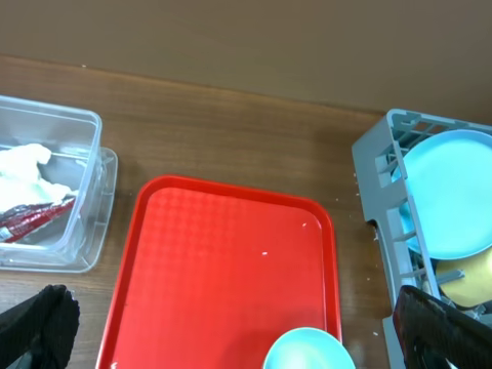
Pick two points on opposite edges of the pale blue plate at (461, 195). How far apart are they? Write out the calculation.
Physical span ≈ 17.1 cm
Opposite edges: (449, 131), (487, 247)
Span in pixels = √((487 - 449)² + (247 - 131)²) = 122 px
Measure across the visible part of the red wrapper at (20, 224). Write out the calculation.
Physical span ≈ 3.7 cm
Opposite edges: (12, 208), (26, 236)
Span in pixels = √((26 - 12)² + (236 - 208)²) = 31 px
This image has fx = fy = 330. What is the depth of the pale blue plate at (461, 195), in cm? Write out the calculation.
Distance from the camera = focal length · physical span / span in pixels = 330 · 17.1 / 122 = 46.3 cm
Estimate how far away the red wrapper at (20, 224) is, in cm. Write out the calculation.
Distance from the camera = focal length · physical span / span in pixels = 330 · 3.7 / 31 = 39.4 cm
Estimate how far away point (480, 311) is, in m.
0.504
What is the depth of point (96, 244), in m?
0.441
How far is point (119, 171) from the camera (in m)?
0.504
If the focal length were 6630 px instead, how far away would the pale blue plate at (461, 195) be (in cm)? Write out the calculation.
Distance from the camera = focal length · physical span / span in pixels = 6630 · 17.1 / 122 = 929.3 cm
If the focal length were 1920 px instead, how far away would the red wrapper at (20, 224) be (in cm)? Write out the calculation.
Distance from the camera = focal length · physical span / span in pixels = 1920 · 3.7 / 31 = 229.2 cm
